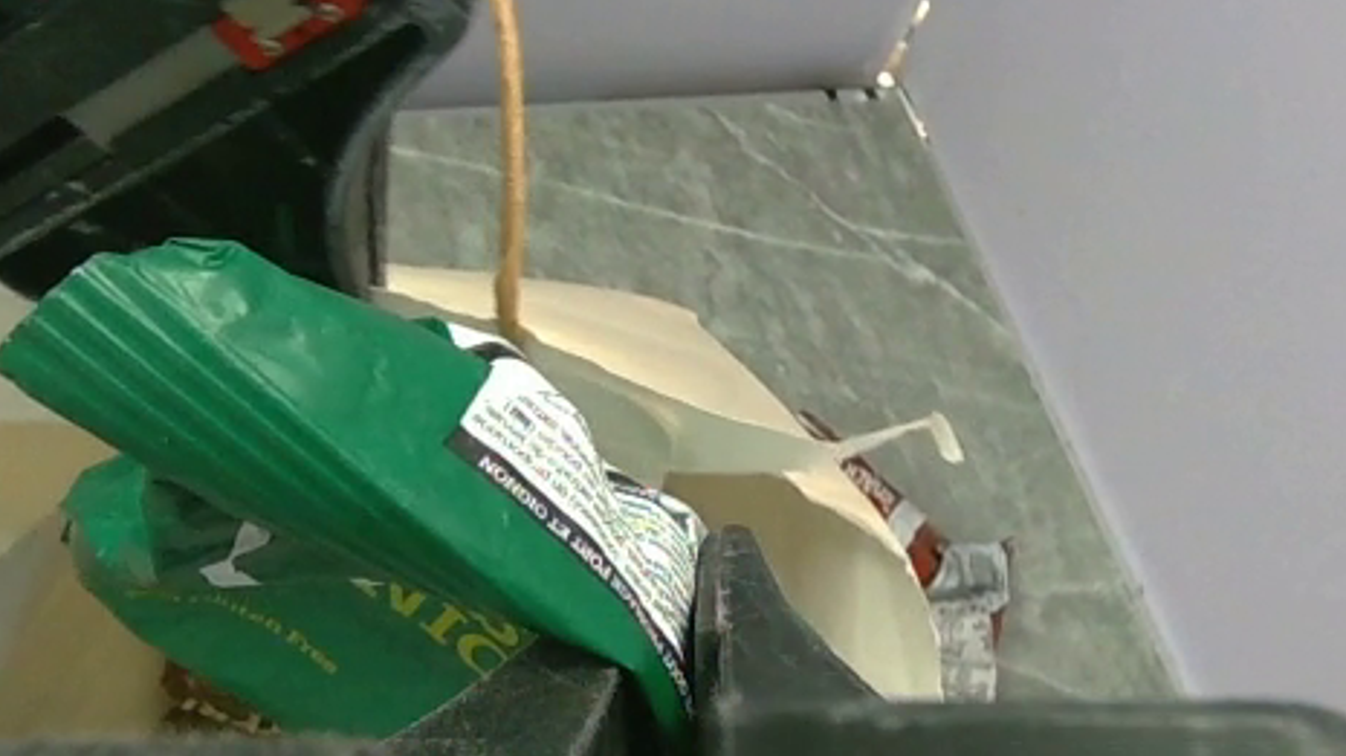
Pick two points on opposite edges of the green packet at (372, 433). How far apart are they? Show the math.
True size ≈ 6.2 cm
Edge pixels: (68, 281), (694, 595)
Apparent size = √((694 − 68)² + (595 − 281)²) = 700 px
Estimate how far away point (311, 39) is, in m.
0.144
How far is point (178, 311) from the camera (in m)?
0.083
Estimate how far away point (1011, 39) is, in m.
0.666
